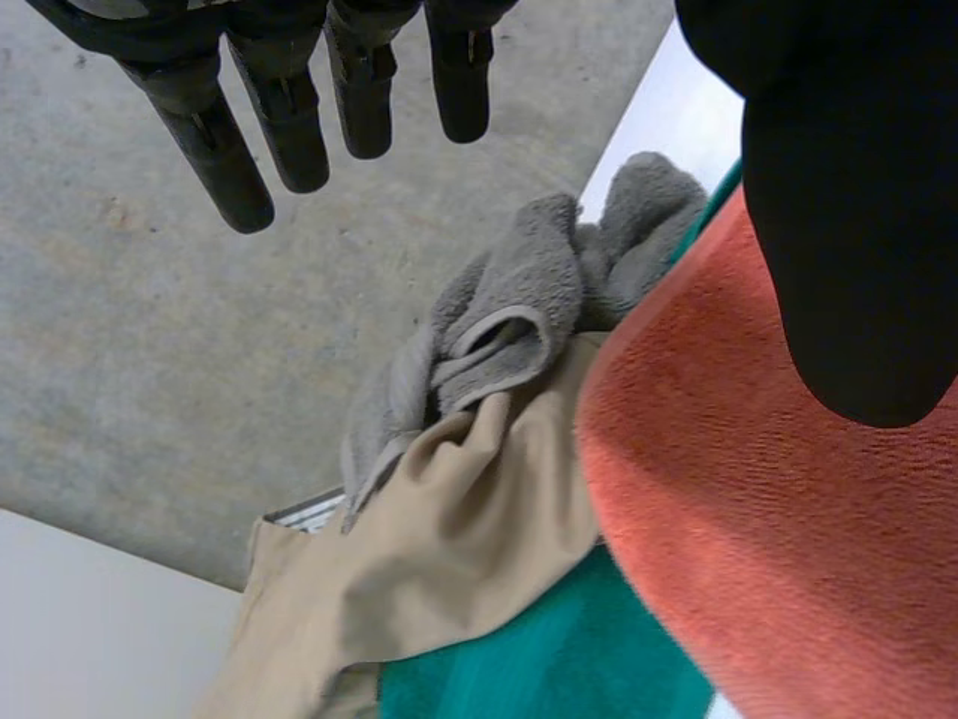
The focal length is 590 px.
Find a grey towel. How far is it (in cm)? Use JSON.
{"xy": [557, 277], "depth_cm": 29.6}
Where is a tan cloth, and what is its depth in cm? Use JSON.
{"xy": [481, 520], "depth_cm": 25.1}
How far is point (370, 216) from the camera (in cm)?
61.6
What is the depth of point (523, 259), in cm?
31.8
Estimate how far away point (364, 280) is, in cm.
62.7
